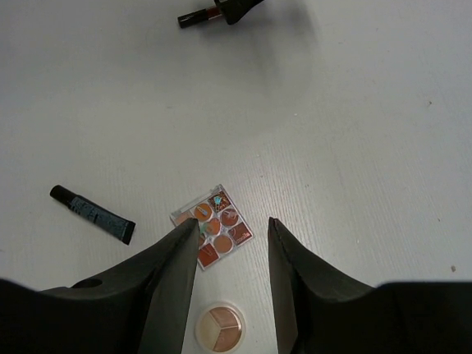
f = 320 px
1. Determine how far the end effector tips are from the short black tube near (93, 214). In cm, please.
Approximately 23.9 centimetres.
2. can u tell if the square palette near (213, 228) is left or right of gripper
Left.
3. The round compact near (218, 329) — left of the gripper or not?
Yep.
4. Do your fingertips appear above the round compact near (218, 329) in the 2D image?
Yep.
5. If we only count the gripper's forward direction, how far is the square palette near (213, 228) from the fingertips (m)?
Approximately 0.106 metres.
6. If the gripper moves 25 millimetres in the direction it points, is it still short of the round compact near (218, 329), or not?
Nope.
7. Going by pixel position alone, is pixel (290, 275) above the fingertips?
Nope.
